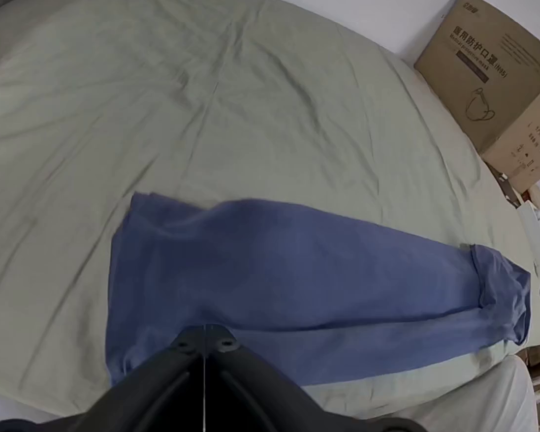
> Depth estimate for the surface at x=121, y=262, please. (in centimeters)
18.0 cm
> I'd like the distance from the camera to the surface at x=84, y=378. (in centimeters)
13.0 cm
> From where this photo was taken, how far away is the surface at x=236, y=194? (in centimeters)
26.0 cm
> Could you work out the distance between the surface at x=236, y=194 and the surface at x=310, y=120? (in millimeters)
193 mm
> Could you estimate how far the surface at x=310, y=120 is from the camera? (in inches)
15.2 in
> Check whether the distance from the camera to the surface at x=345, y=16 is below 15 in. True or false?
false
